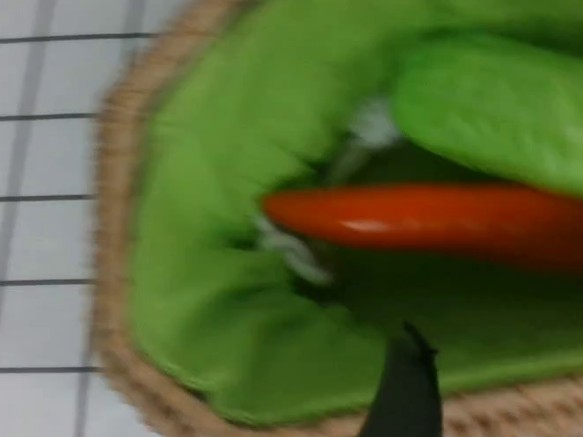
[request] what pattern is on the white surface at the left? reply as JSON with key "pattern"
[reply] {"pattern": "grid of dark lines"}
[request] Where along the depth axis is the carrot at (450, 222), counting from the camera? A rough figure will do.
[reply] 26cm
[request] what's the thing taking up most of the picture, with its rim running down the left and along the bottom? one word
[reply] basket
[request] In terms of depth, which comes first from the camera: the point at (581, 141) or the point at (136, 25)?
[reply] the point at (581, 141)
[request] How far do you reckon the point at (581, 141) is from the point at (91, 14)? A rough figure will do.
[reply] 25cm
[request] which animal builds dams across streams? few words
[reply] the beaver
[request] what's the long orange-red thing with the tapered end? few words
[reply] a carrot, probably a toy
